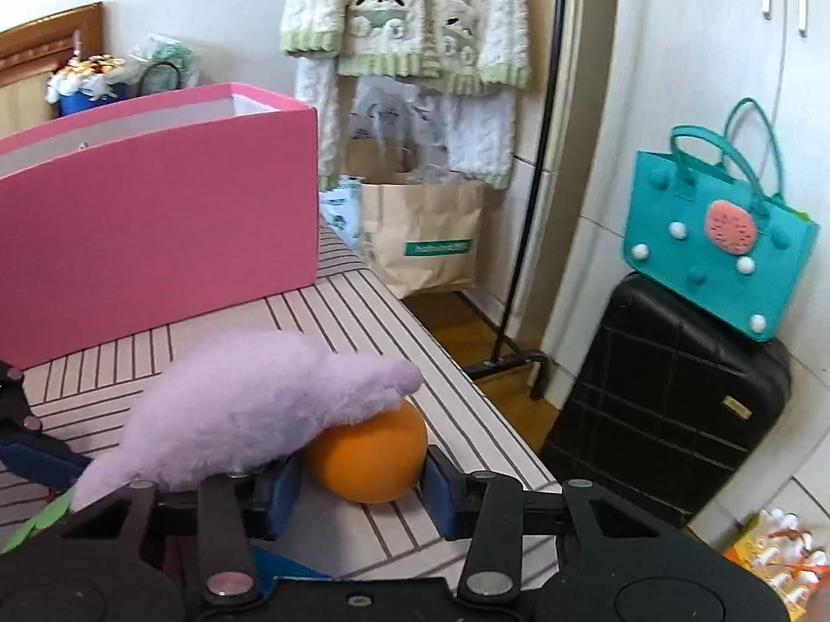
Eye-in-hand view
For a 80 mm opening, is the orange ball near (369, 461) narrow enough?
yes

Range to the lilac plush toy near (248, 397)? In mm, please. Tell me briefly.
117 mm.

Would you say the teal bag near (704, 232) or the pink box near (107, 222) is farther from the camera? Tell me briefly.
The farther one is the teal bag.

